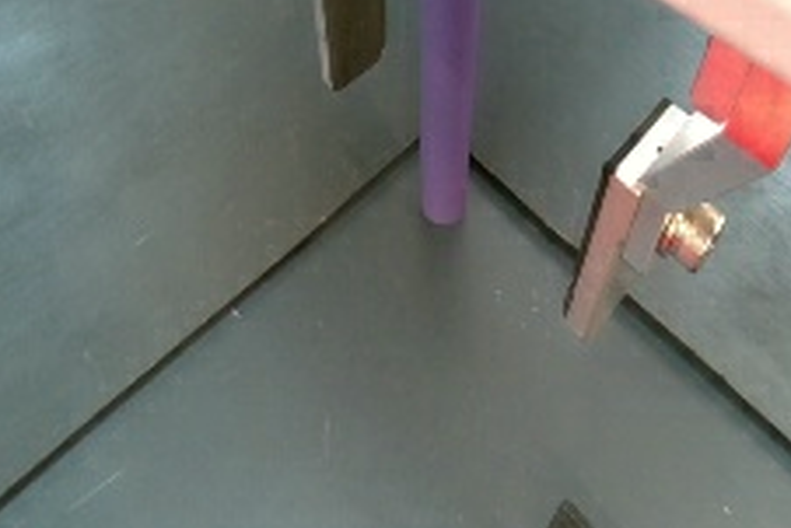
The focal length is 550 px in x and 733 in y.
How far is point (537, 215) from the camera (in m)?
0.369
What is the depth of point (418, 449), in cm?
30.3
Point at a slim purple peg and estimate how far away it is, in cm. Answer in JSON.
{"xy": [449, 64], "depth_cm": 29.8}
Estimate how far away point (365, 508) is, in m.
0.288
